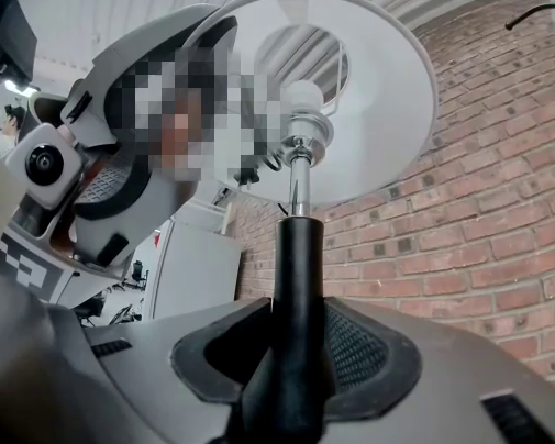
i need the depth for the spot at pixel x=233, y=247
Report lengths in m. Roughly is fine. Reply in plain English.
Along the camera's viewing axis, the spot at pixel x=233, y=247 is 1.21 metres out.
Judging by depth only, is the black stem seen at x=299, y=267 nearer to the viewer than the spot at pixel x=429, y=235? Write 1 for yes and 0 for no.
1
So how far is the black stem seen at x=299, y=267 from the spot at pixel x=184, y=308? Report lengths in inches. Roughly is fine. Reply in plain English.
Measured in 3D, the distance from the black stem seen at x=299, y=267 to the spot at pixel x=184, y=308 is 44 inches.
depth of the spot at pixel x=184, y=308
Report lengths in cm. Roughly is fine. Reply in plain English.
From where the picture was taken, the spot at pixel x=184, y=308 is about 90 centimetres away.
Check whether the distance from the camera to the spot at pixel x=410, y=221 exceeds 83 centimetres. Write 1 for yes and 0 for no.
0
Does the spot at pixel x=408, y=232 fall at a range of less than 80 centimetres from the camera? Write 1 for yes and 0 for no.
1
